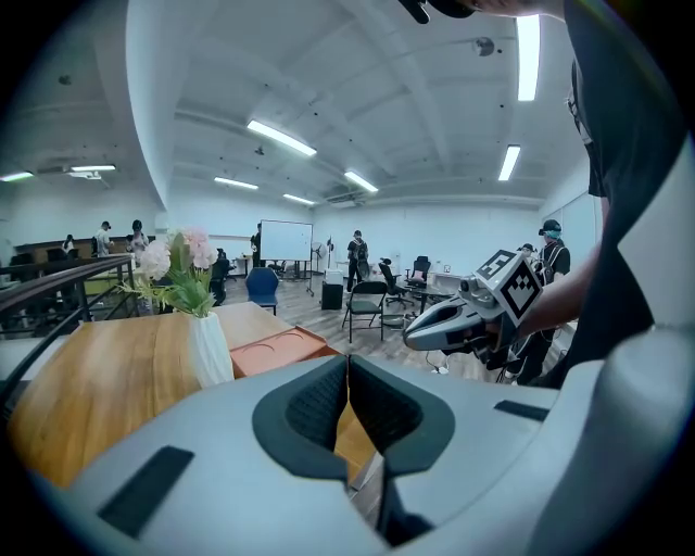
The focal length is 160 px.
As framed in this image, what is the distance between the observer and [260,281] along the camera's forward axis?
2.206 metres

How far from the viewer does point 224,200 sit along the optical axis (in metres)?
4.590

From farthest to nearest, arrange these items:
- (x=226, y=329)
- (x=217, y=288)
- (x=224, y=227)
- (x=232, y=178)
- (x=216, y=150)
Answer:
(x=224, y=227) → (x=232, y=178) → (x=216, y=150) → (x=217, y=288) → (x=226, y=329)

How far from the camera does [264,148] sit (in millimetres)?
3155

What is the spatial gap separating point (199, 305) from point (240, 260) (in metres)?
6.129

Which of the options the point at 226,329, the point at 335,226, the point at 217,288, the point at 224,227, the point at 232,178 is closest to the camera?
the point at 226,329

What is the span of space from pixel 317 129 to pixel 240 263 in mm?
4790

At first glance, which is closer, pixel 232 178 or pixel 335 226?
pixel 232 178

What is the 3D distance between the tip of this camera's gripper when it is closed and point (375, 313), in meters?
2.187

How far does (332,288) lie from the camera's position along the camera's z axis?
3.253 meters

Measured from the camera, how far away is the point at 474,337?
0.168 meters

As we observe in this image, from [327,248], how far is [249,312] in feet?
19.011

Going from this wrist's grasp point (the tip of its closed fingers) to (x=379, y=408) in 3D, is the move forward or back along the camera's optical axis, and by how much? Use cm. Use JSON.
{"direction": "back", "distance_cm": 3.5}

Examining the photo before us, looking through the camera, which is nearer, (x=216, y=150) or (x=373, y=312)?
(x=373, y=312)

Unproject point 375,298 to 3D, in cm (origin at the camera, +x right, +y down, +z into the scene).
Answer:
(70.1, 58.5, 412.2)

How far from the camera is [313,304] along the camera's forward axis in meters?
3.492

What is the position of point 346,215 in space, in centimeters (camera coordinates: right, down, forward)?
(-2.9, -240.7, 638.0)

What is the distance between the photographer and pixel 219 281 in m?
1.851

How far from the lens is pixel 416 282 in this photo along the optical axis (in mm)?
2248

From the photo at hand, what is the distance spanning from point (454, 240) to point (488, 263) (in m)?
5.322

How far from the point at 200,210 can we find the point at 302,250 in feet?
13.181

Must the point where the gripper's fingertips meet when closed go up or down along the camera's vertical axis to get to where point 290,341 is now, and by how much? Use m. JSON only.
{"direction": "down", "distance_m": 0.146}

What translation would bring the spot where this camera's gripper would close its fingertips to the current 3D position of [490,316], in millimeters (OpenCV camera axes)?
(160, -5, 45)

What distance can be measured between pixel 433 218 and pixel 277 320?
547.1 cm

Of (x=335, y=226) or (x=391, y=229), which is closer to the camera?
(x=391, y=229)

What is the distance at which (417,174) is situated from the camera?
430.3 cm

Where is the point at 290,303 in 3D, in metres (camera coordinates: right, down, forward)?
(-1.238, 0.615, 3.418)
